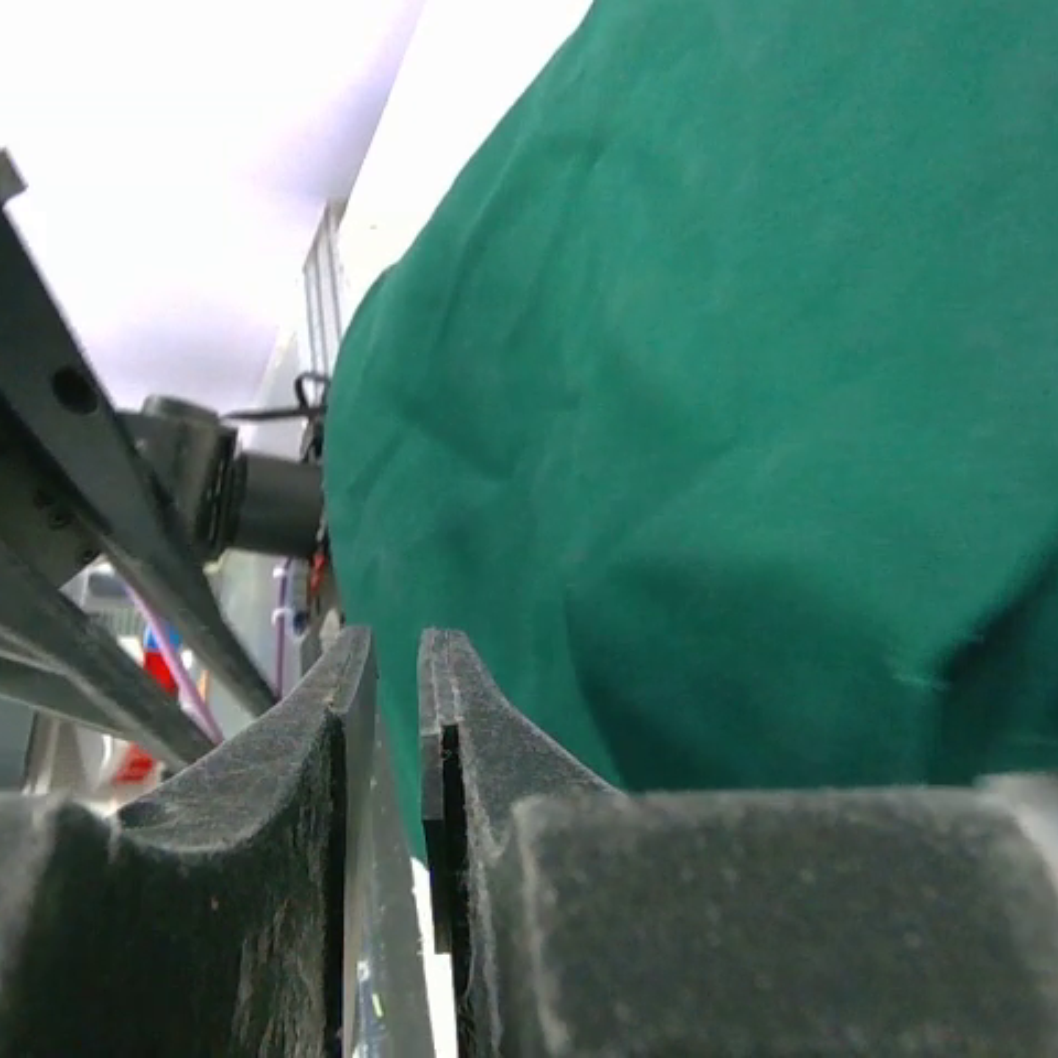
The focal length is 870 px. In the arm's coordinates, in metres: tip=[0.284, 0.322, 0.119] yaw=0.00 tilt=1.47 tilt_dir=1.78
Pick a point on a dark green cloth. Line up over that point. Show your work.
Dark green cloth: pixel (735, 402)
Going straight down, the gripper lands at: (589, 668)
Offset right in the picture ≈ 0.046 m
Offset up in the picture ≈ 0.032 m
Picture right, in the arm's axes = (cos(yaw), sin(yaw)) = (cos(0.00), sin(0.00)) = (1.000, 0.000)
Picture up, in the arm's axes = (-sin(yaw), cos(yaw)) = (0.000, 1.000)
Move = offset right × picture right + offset up × picture up = 0.046 × (1.000, 0.000) + 0.032 × (0.000, 1.000) = (0.046, 0.032) m
Target = tip + move = (0.284, 0.322) + (0.046, 0.032) = (0.330, 0.354) m
Distance to move = √(0.046² + 0.032²) = 0.056 m
Lined up before the move (within 0.02 m)? 0.056 ≥ 0.02, so no
